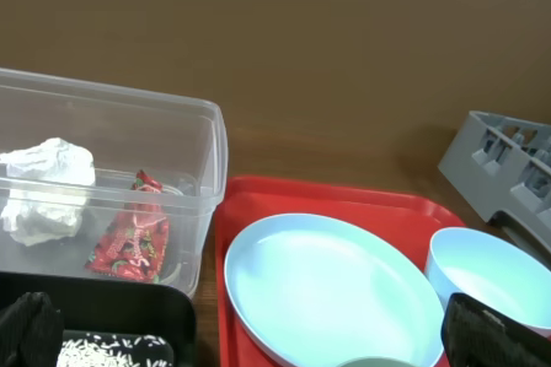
(1) Along the gripper's forward direction, how far do the fingertips have left to the tissue seen at x=43, y=214? Report lengths in cm. Return JSON.
Solution: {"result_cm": 20.1}
(2) How much more must the gripper move forward for its fingers to be level with the red wrapper seen at x=127, y=257? Report lengths in cm. Return JSON.
Solution: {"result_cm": 18.6}
(3) How far apart are the jaw tips and the plate seen at x=335, y=301? Report lengths in cm. Return JSON.
Solution: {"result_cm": 26.6}
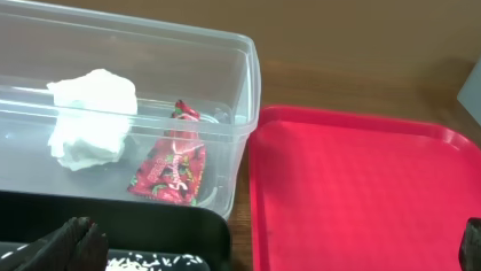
(4) Along the gripper's forward direction, how far do the fingertips have left to the tray seen at x=370, y=185? Report lengths in cm. Return JSON.
Solution: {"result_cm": 24.5}
(5) How much more must the gripper move forward for its fingers to be level with the red wrapper seen at x=166, y=180? Report lengths in cm. Return JSON.
Solution: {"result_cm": 18.7}
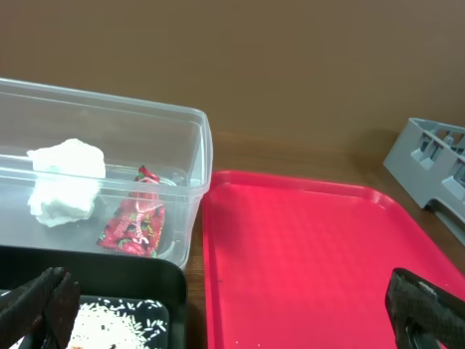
(6) Along the gripper's forward direction, how far do the fingertips have left to the red wrapper seen at x=130, y=234? Report lengths in cm. Return JSON.
Solution: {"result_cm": 18.9}
(7) How much more must the gripper move forward for its fingers to be level with the tray seen at x=308, y=239? Report lengths in cm. Return JSON.
Solution: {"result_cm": 24.5}
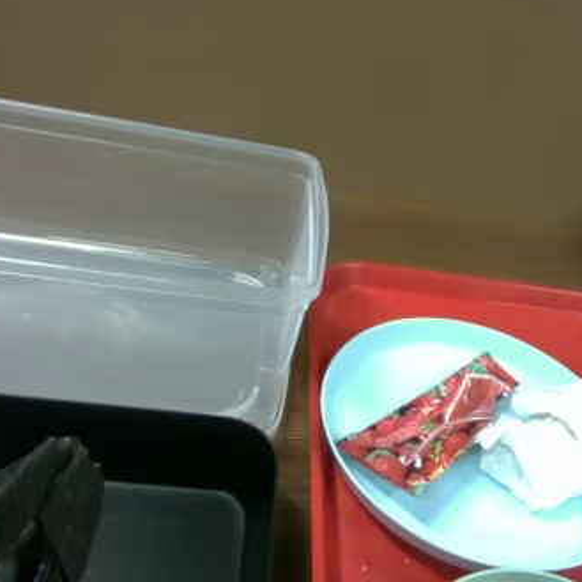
(8) Along the gripper's forward direction, how far do the fingertips have left to the white tissue seen at x=559, y=448? Report lengths in cm. Return JSON.
Solution: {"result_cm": 16.0}
(9) How much more must the gripper move forward for its fingers to be level with the plate seen at x=466, y=520? Report lengths in cm. Return JSON.
Solution: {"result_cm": 13.3}
